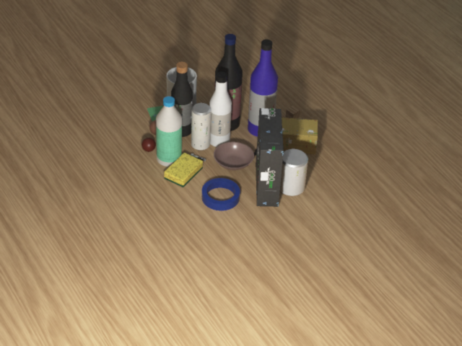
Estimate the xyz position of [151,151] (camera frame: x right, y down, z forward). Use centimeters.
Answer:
(-22.0, -6.1, 295.7)

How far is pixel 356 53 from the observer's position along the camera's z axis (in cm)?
335.3

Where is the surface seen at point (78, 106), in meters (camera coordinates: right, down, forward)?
(-0.446, -0.195, 3.107)

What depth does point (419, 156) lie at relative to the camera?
2.99 m

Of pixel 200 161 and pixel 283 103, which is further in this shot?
pixel 283 103

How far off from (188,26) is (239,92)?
54.6 cm

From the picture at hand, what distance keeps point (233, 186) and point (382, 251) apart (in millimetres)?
434

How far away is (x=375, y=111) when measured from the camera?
10.300 feet

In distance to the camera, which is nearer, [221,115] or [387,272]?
[387,272]

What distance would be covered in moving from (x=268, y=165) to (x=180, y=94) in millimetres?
364

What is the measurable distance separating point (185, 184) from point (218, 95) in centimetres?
25.8

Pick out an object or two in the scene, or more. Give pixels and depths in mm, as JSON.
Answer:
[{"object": "ball", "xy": [148, 144], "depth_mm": 2940}, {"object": "can", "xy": [201, 126], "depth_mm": 2917}]

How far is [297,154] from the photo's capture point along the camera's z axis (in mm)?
2814

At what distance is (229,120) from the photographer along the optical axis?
2944mm

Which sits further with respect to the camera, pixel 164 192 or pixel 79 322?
pixel 164 192

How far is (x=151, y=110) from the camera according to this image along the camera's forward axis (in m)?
3.10

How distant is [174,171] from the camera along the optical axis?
2.87 metres

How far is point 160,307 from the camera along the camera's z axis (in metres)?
2.55
